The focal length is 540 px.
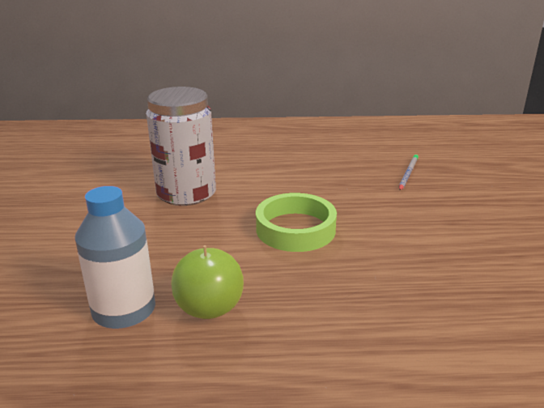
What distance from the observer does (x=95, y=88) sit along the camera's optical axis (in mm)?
1301

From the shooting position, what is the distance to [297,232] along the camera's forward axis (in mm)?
589

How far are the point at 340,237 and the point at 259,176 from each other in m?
0.185

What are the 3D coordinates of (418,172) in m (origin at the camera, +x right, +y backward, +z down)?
(0.210, -0.774, -0.046)

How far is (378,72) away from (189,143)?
779 millimetres

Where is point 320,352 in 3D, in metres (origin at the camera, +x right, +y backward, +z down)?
(0.041, -0.465, 0.127)

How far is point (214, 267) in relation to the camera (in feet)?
1.564

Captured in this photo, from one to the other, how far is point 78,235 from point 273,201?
0.252 meters

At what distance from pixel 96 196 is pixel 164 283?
13.3cm

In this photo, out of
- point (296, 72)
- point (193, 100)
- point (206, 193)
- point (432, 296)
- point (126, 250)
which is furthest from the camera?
point (296, 72)

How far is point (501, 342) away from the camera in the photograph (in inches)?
18.64

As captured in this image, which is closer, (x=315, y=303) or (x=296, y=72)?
(x=315, y=303)

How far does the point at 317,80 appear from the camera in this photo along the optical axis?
1.305 meters

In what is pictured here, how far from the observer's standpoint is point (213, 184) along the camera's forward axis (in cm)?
70.1

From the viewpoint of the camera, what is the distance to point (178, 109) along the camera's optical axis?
627 mm

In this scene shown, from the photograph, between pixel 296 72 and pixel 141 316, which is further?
pixel 296 72

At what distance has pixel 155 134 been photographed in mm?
649

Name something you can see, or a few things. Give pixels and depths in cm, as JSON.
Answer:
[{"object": "bottle", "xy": [114, 261], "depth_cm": 46.0}, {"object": "jar", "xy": [181, 145], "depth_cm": 64.5}, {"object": "pen", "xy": [408, 172], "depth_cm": 75.6}]
